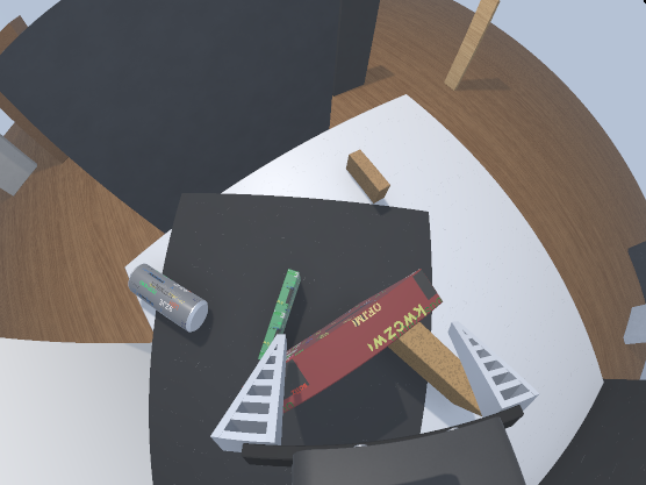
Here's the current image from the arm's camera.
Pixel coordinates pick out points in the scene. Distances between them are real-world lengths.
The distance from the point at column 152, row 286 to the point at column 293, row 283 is 21.0 cm.
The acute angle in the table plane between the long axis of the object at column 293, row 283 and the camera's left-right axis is 73°.
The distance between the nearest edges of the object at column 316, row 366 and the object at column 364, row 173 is 16.7 cm.
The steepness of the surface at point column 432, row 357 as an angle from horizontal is 1°.
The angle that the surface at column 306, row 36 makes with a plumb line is 0°.
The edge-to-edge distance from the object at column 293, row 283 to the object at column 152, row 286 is 10.3 cm.
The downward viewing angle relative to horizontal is 71°.
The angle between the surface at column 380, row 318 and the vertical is 90°.
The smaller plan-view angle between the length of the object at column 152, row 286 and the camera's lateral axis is 25°.
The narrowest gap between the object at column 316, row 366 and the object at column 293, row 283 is 0.7 cm.
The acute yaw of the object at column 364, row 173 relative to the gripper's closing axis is 60°.
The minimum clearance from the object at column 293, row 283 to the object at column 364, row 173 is 17.7 cm.
